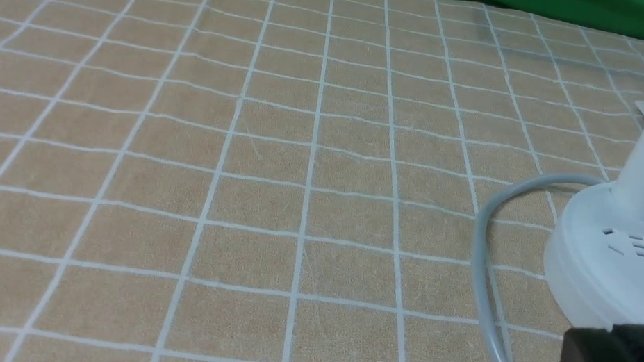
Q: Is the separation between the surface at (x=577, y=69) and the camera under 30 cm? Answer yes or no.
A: no
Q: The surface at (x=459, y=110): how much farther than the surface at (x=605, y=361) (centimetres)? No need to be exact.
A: 35 cm
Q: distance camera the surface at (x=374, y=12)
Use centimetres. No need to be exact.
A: 58 cm
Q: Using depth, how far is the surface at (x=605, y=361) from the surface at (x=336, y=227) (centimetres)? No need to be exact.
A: 23 cm
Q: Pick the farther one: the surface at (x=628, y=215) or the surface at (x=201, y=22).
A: the surface at (x=201, y=22)
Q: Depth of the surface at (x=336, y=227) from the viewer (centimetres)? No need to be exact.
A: 33 cm
